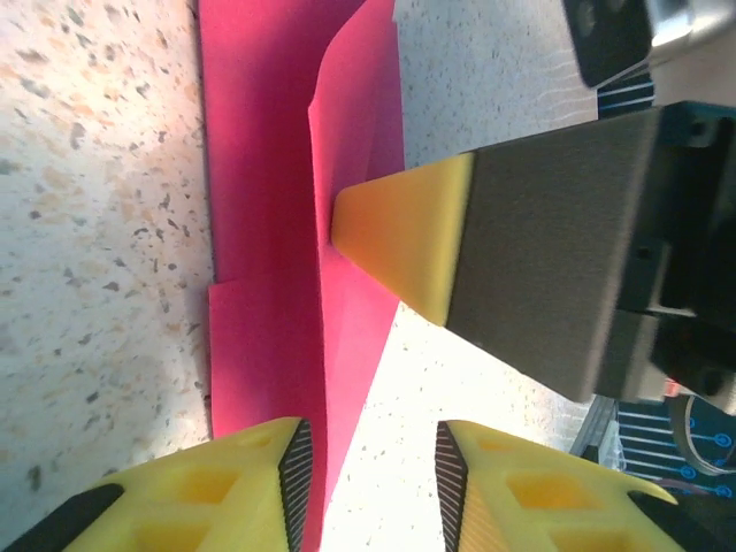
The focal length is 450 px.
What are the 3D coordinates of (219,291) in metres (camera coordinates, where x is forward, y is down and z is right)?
(0.107, 0.004, -0.036)

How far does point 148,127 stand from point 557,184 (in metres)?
0.085

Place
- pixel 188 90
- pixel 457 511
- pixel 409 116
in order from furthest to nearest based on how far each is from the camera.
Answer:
pixel 409 116, pixel 188 90, pixel 457 511

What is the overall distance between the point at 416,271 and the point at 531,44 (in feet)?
1.045

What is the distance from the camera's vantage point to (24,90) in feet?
0.253

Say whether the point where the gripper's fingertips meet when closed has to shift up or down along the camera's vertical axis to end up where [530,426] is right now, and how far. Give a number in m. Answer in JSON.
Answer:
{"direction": "down", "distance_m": 0.073}

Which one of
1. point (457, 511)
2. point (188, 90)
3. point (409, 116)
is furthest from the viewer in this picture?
point (409, 116)

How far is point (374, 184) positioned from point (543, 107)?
0.312 m

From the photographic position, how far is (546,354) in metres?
0.091

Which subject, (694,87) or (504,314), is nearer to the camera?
(504,314)

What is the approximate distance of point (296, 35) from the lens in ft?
0.402

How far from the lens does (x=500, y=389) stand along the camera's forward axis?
0.878 ft

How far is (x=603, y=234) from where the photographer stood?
0.281 ft

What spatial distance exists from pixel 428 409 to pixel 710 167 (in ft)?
0.453

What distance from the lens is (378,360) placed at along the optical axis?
162 mm

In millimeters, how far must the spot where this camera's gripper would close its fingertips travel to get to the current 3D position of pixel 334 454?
54

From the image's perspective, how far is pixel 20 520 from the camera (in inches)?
2.99

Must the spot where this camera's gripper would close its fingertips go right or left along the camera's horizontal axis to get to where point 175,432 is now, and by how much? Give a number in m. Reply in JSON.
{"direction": "left", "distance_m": 0.044}

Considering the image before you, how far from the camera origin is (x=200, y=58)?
10.5 centimetres

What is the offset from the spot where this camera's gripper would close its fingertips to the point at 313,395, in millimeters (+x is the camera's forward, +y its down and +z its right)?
(26, -2, -16)

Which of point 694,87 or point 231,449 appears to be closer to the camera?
point 231,449

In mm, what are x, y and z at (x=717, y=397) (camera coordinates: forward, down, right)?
(94, 26, 74)

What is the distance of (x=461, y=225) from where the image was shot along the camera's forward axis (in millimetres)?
89

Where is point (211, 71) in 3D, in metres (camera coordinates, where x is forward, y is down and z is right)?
(0.105, -0.048, -0.037)

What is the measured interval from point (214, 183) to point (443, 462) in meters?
0.080

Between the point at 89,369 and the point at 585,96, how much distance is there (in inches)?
22.53
